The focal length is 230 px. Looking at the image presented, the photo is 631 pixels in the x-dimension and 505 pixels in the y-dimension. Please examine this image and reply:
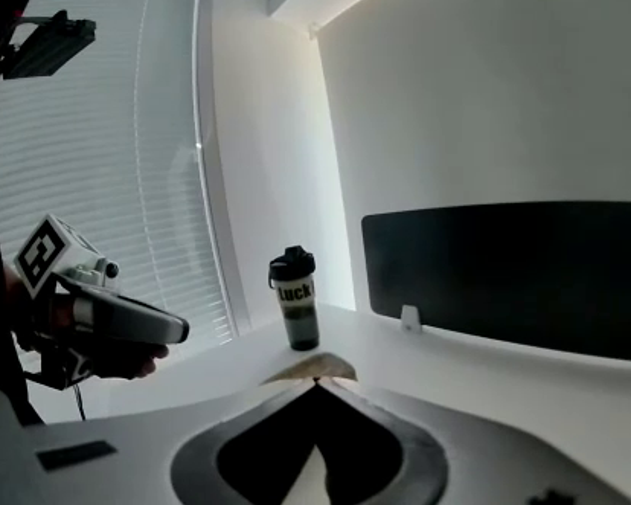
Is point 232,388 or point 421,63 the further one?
point 421,63

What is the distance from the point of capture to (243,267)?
0.612 metres

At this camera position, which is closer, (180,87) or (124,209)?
(124,209)

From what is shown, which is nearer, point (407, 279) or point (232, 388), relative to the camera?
point (232, 388)

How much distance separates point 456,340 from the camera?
1.286 feet

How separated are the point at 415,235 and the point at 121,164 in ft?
2.193

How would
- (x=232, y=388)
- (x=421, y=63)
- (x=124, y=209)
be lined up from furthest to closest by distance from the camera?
(x=421, y=63) → (x=124, y=209) → (x=232, y=388)

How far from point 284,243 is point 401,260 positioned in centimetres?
36.1

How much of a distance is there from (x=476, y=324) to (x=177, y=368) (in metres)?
0.630

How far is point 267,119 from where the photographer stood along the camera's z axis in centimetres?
63.8

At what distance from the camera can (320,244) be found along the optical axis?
0.776 metres

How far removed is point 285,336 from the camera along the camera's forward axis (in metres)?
0.539

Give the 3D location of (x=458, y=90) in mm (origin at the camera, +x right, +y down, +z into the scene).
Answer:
(347, -402, 448)

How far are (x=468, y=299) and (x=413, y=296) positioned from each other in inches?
4.45

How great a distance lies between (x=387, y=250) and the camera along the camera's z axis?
0.479 metres

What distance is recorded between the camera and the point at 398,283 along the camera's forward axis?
0.475m

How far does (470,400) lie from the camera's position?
250 millimetres

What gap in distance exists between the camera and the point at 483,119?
1.399 feet

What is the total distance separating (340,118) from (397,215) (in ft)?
1.552

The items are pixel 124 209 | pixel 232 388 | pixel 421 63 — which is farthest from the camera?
pixel 421 63

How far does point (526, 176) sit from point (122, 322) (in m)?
0.702

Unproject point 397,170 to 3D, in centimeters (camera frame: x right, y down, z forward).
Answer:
(23.2, -23.7, 61.9)

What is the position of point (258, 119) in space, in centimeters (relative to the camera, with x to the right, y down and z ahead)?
(-16.8, -39.2, 62.0)
